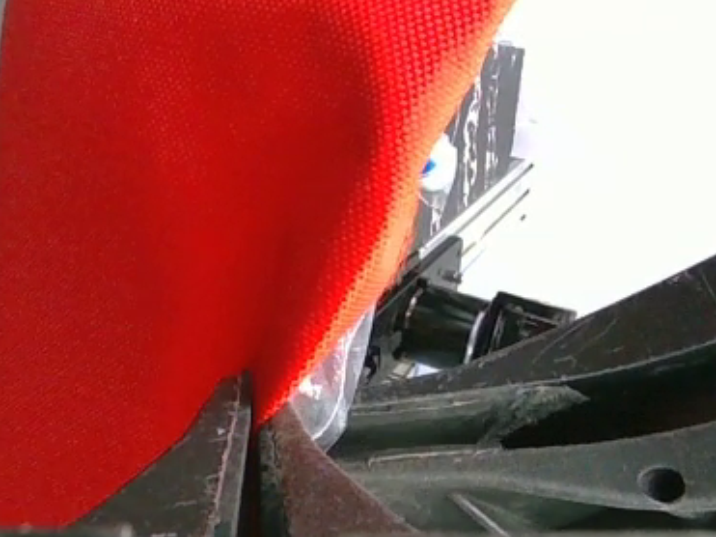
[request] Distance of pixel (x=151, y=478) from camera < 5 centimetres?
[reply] no
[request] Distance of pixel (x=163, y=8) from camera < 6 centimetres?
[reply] no
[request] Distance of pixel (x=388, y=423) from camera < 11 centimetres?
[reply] no
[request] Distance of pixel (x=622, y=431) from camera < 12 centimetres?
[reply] no
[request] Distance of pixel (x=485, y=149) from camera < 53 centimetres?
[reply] no
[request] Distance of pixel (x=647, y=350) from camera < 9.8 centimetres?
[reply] no
